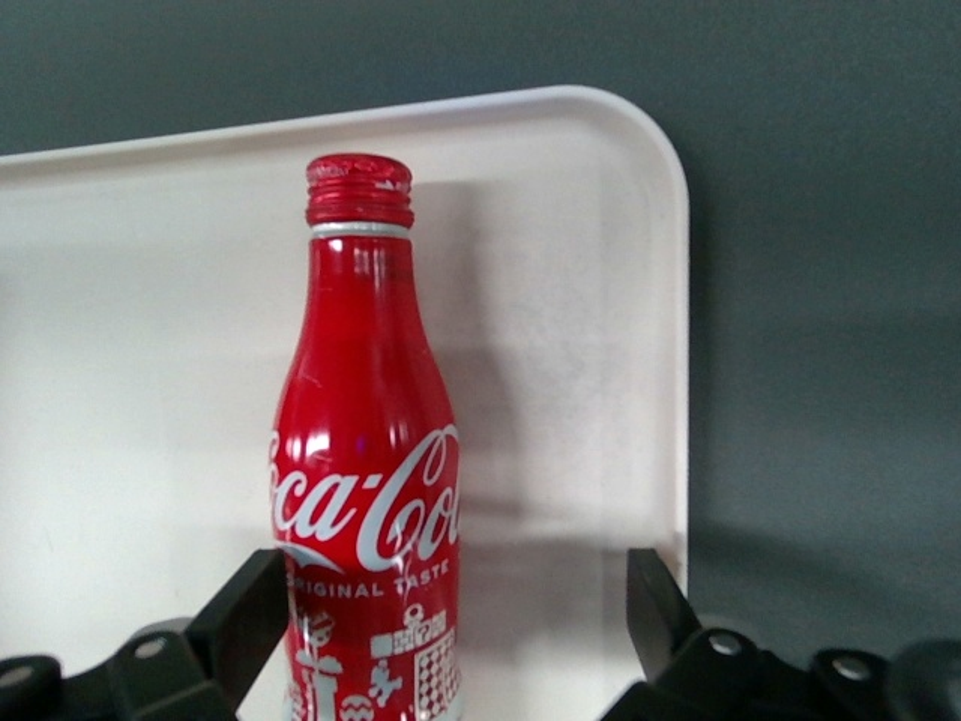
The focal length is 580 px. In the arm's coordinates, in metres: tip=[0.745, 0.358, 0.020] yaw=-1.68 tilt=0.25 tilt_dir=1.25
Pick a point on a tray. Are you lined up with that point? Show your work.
Tray: at (155, 254)
Going straight down, the gripper lands at: (450, 560)
Offset right in the image: about -0.121 m
Offset up in the image: about 0.090 m
Image right, in the arm's axes = (cos(yaw), sin(yaw)) = (cos(-1.68), sin(-1.68)) = (-0.109, -0.994)
Image up, in the arm's axes = (-sin(yaw), cos(yaw)) = (0.994, -0.109)
Move = offset right * image right + offset up * image up = -0.121 * (-0.109, -0.994) + 0.090 * (0.994, -0.109) = (0.103, 0.110) m
New position = tip + move = (0.745, 0.358) + (0.103, 0.110) = (0.848, 0.468) m
Distance to move = sqrt(0.103^2 + 0.110^2) = 0.151 m
Lined up (within 0.02 m)? 0.151 >= 0.02, so no
